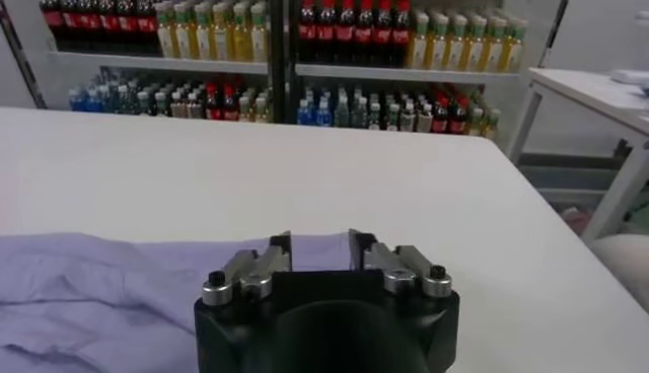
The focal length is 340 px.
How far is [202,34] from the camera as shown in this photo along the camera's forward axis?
1288mm

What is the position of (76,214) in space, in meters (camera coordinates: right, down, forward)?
(-0.290, 0.028, 0.384)

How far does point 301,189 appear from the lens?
449 mm

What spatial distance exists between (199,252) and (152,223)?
0.08 m

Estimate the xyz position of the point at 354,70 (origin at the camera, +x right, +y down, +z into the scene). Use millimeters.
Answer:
(101, -464, 1298)

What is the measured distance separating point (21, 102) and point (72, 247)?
98.40 inches

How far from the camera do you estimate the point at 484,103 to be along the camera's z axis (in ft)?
4.80

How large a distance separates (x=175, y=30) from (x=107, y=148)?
97.3 cm

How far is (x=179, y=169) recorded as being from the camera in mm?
474

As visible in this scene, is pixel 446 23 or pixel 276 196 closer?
pixel 276 196

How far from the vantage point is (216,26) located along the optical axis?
127.3 centimetres

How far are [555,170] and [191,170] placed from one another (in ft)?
7.78

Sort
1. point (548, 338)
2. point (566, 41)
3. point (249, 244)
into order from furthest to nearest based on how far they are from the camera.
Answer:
point (566, 41), point (249, 244), point (548, 338)

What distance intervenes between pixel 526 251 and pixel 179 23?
1.39 metres

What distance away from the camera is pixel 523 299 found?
31.0cm

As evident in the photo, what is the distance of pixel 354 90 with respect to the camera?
1505mm

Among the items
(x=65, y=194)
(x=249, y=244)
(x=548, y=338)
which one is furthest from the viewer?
(x=65, y=194)

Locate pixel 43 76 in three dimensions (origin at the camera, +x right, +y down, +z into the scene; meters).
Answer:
(-1.145, -0.457, 1.338)

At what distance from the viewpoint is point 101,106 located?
1.42 m

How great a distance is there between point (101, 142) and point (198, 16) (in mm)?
939

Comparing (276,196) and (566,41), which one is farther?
(566,41)

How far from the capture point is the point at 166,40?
4.257 ft

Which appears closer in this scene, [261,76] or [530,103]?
[530,103]
